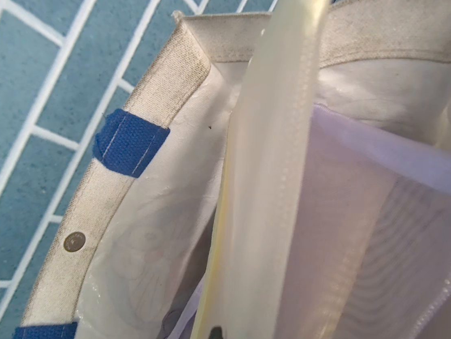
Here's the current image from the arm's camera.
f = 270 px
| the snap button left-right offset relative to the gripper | Left by 3.9 inches |
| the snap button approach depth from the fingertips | 3.1 inches |
